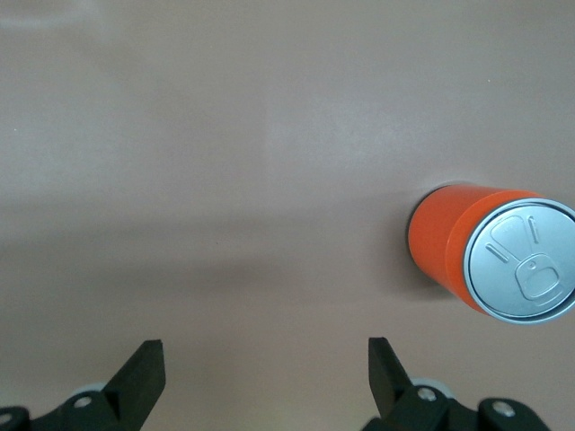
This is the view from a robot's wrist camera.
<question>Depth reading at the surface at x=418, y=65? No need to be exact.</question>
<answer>59 centimeters</answer>
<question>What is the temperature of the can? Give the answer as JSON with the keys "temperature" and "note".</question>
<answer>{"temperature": null, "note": "Can't tell from the photo"}</answer>
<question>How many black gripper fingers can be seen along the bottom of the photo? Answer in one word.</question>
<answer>Two</answer>
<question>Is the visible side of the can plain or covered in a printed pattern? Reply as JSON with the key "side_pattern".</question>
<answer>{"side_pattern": "plain"}</answer>
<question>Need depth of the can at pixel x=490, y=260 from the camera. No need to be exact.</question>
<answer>44 centimeters</answer>
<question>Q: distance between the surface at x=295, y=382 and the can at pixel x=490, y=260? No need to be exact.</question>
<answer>44 centimeters</answer>
